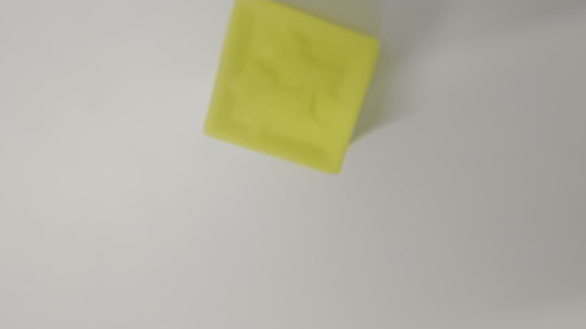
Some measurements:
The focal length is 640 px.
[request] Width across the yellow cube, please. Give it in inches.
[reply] about 2.1 inches
